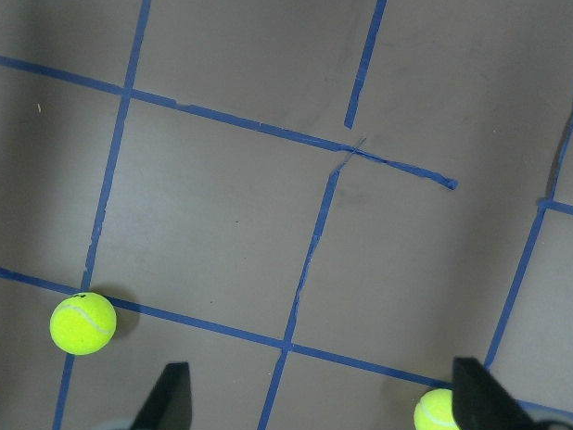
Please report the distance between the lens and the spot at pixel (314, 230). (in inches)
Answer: I'd say 19.4 inches.
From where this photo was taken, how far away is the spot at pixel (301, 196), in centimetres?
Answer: Approximately 48.7 centimetres.
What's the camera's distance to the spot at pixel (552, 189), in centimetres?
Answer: 48.4 centimetres.
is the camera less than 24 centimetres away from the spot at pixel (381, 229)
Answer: no
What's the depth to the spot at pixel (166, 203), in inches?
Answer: Estimated at 19.2 inches.
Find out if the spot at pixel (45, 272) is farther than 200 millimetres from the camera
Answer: yes
